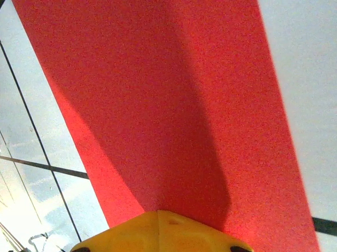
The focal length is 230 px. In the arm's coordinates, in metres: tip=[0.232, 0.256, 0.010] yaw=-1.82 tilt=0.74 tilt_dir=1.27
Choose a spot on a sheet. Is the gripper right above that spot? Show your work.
Sheet: pixel (159, 97)
Going straight down, the gripper lands at: (160, 221)
Gap right in the image ≈ 0.002 m
Gap up in the image ≈ 0.053 m
Image right, in the arm's axes = (cos(yaw), sin(yaw)) = (cos(-1.82), sin(-1.82)) = (-0.247, -0.969)
Image up, in the arm's axes = (-sin(yaw), cos(yaw)) = (0.969, -0.247)
Move = gap right * image right + gap up * image up = 0.002 * (-0.247, -0.969) + 0.053 * (0.969, -0.247) = (0.051, -0.015) m
Target = tip + move = (0.232, 0.256) + (0.051, -0.015) = (0.283, 0.241) m
Length of the move = sqrt(0.051^2 + (-0.015)^2) = 0.053 m
Lined up (within 0.02 m)? 0.053 >= 0.02, so no
